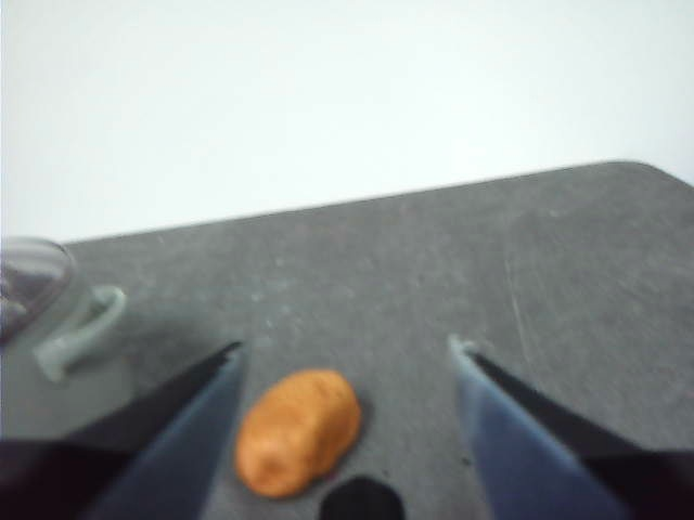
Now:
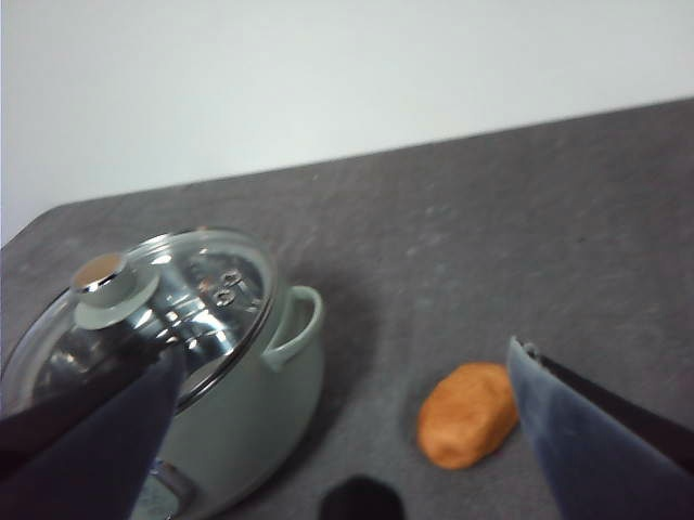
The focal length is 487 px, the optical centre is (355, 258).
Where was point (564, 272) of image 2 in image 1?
[405, 303]
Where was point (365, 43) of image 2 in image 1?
[220, 108]
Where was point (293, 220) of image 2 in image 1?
[128, 276]
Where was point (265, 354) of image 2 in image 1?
[37, 351]
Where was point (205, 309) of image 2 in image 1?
out of view
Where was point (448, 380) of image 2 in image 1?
[275, 390]
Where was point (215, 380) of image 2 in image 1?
out of view
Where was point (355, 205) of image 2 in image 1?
[201, 261]
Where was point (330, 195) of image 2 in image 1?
[175, 253]
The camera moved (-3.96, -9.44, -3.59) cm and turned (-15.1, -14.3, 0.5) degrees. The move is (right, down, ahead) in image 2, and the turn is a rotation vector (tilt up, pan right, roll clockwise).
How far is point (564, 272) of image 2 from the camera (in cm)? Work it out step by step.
Match in image 1: (405, 303)
Lens distortion: small
Without the rotation = (405, 303) rotated by (15.1, 14.3, -0.5) degrees = (536, 171)
Disparity in y = 171 − 272 = -101 px
Pixels from centre = 171 − 258 = -87 px
Depth = (focal length × move down − pixels from centre × move ahead) ÷ disparity = (487 × (-9.44) − (-87) × (-3.59)) ÷ (-101) = (-4597.28 − 312.33) ÷ (-101) = -4909.61 ÷ (-101) = 48.6 cm
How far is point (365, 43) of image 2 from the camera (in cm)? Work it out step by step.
Match in image 1: (220, 108)
Lens distortion: small
Without the rotation = (220, 108) rotated by (15.1, 14.3, -0.5) degrees = (335, -39)
Disparity in y = -39 − 43 = -82 px
Pixels from centre = -39 − 258 = -297 px
Depth = (focal length × move down − pixels from centre × move ahead) ÷ disparity = (487 × (-9.44) − (-297) × (-3.59)) ÷ (-82) = (-4597.28 − 1066.23) ÷ (-82) = -5663.51 ÷ (-82) = 69.1 cm
